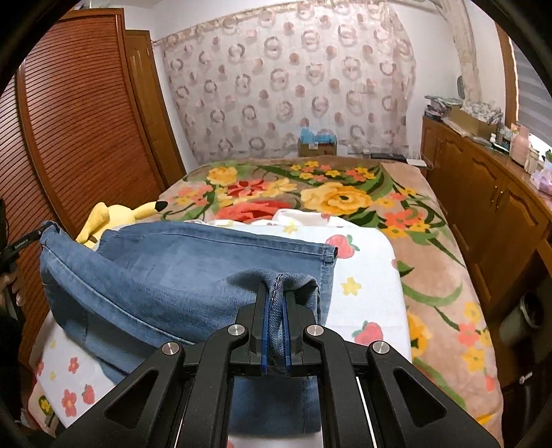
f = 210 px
Find the depth of point x=410, y=226. I need it in m.
0.60 m
How much farther than the yellow plush toy at x=114, y=215 is point x=195, y=140 from the camera in m?
1.31 m
Which is farther from the spot the photo was taken from, the floral blanket at x=345, y=196 or point x=242, y=84?
point x=242, y=84
